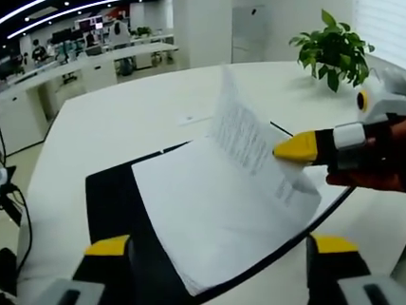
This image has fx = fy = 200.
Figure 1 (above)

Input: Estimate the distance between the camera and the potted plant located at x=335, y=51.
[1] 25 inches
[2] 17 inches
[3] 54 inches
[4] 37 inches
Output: 1
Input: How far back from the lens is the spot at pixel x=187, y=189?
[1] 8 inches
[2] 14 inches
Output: 2
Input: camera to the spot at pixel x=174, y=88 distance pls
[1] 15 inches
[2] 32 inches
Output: 2
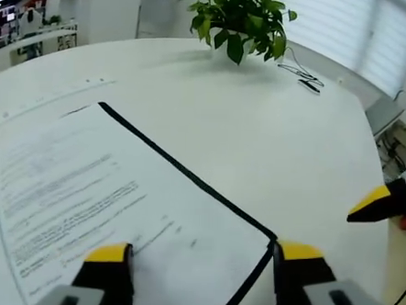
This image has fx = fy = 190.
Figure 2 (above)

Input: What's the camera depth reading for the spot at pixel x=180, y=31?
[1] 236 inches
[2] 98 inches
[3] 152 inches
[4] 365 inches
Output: 2
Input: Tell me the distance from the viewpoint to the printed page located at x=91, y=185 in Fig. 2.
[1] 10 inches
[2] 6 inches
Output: 2
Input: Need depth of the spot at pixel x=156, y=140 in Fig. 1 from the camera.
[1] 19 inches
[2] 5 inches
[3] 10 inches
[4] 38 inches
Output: 1
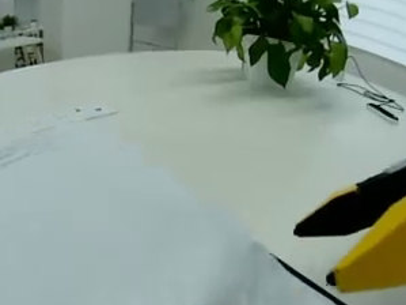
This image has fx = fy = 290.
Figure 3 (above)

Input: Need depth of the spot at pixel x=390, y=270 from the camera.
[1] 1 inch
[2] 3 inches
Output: 2
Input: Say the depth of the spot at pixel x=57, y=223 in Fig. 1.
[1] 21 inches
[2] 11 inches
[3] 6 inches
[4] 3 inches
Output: 2
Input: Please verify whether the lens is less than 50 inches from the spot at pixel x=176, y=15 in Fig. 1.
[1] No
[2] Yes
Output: 1
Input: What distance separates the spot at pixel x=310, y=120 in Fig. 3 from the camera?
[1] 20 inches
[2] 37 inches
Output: 1
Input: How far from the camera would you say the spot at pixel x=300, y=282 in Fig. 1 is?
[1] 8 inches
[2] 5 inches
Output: 1
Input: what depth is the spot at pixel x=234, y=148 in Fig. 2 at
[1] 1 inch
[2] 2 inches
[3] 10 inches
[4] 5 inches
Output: 3
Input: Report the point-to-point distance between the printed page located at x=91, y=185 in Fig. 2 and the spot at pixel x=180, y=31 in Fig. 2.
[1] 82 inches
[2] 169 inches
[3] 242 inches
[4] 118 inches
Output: 4
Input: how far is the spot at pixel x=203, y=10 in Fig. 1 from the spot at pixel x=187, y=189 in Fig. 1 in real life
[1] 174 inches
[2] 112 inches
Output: 2
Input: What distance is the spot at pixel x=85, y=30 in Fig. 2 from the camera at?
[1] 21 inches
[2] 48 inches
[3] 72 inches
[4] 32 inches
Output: 3
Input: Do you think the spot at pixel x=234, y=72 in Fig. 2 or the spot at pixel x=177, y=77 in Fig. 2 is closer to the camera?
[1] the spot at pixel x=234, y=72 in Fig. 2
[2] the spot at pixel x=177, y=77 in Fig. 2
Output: 2
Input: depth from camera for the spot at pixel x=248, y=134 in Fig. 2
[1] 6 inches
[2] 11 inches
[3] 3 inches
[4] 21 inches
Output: 2
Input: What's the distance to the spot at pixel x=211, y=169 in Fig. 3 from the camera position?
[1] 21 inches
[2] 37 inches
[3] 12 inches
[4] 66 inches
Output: 3
